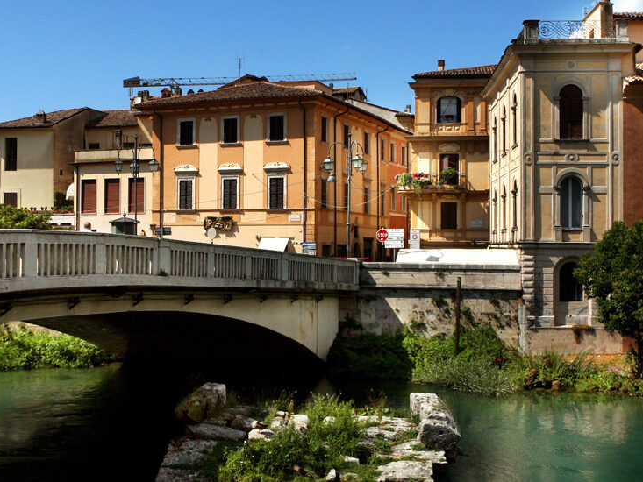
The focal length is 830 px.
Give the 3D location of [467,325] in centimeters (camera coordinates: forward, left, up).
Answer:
(3326, -577, -334)

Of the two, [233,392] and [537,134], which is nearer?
[233,392]

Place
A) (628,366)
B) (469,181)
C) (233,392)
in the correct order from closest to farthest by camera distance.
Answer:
(233,392) → (628,366) → (469,181)

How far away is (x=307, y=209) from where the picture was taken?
43.4 m

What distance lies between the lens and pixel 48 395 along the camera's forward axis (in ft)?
88.9

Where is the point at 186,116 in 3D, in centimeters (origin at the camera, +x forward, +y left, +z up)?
(4526, 737, 683)

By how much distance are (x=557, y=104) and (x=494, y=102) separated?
24.4 ft

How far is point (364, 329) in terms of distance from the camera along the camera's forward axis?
34.0 meters

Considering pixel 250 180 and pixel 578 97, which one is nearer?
pixel 578 97

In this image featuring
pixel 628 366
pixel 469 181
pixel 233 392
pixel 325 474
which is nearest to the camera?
pixel 325 474

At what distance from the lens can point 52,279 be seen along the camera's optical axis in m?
15.4

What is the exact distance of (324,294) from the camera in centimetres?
3157

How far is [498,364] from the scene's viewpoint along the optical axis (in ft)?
103

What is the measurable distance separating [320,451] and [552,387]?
1377 cm

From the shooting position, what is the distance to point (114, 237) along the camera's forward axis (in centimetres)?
1754

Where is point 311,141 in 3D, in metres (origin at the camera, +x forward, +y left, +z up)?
(43.53, 0.51, 5.19)

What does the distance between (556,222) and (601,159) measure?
2.91m

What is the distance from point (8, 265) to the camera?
1459 centimetres

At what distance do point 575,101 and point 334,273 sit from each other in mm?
11434

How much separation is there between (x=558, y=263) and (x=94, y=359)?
1894 cm

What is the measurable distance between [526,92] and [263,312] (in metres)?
14.2

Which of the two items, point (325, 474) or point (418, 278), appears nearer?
point (325, 474)

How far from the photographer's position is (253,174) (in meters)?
44.5
